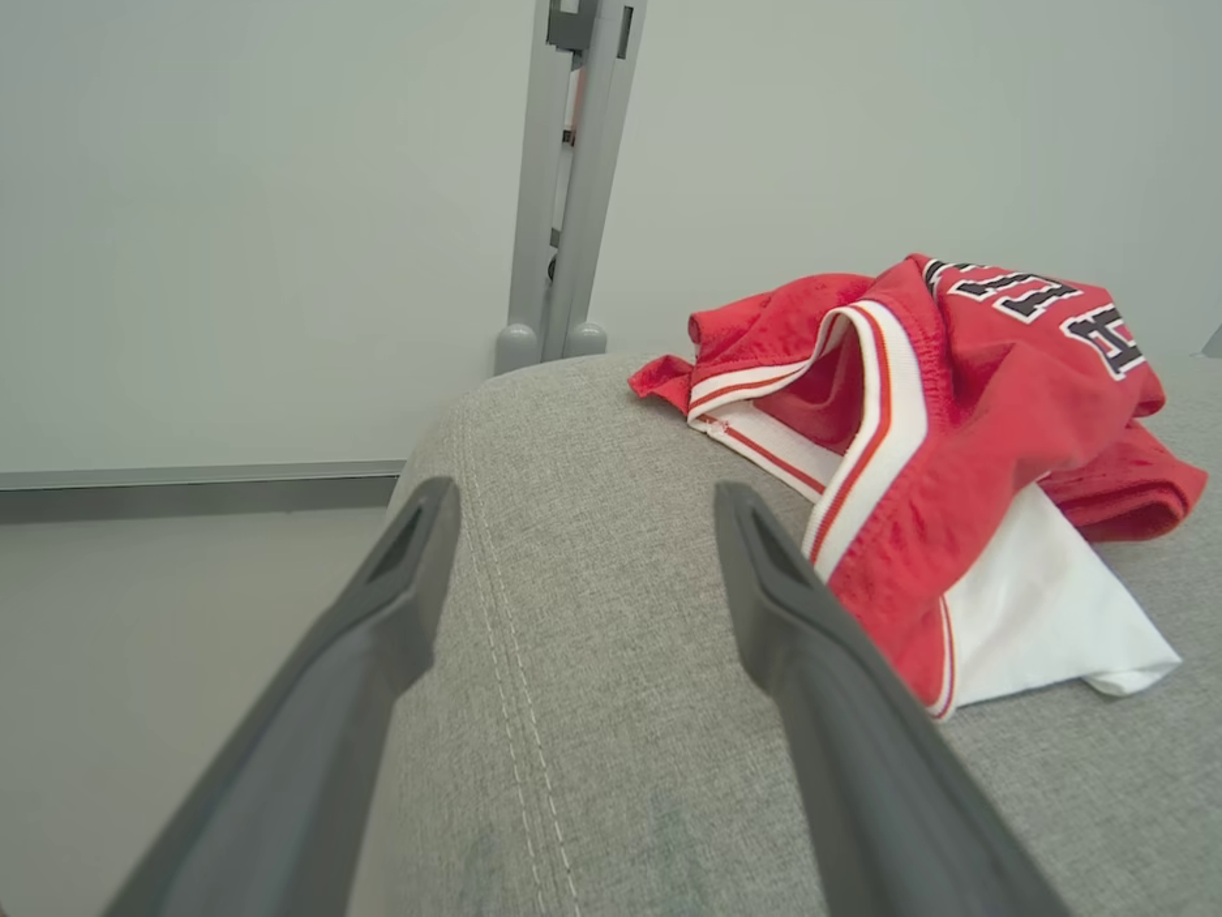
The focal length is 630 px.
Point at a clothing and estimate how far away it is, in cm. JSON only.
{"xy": [937, 384], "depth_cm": 19.7}
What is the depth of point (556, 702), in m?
0.184
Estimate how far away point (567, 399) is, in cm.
29.9
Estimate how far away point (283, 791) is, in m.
0.061
